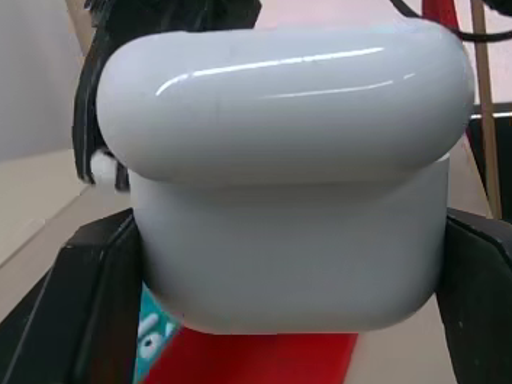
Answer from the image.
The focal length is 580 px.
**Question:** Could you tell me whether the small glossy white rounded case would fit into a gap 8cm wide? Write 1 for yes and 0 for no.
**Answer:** 1

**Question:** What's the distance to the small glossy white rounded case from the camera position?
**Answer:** About 7.6cm from the camera.

